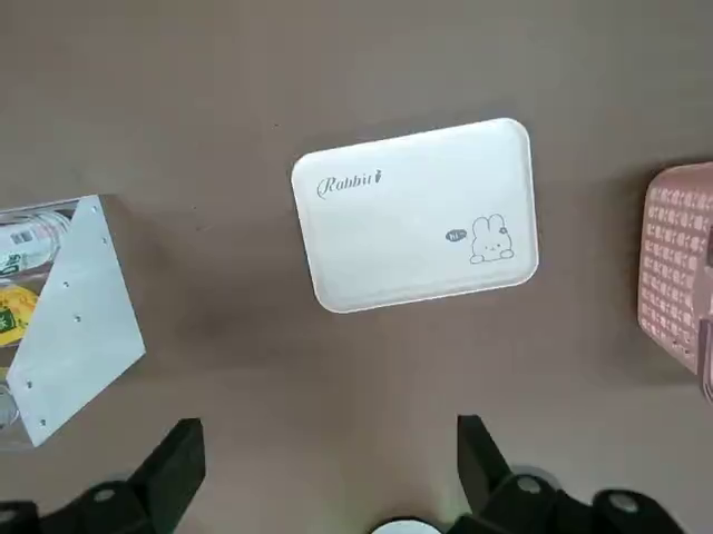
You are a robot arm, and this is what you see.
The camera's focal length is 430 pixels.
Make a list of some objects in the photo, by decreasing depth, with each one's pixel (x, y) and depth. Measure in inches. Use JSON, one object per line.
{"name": "white round object", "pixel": [445, 213], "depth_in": 22.5}
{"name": "pink plastic basket", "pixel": [675, 294], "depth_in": 19.5}
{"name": "yellow snack package", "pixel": [17, 303], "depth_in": 19.4}

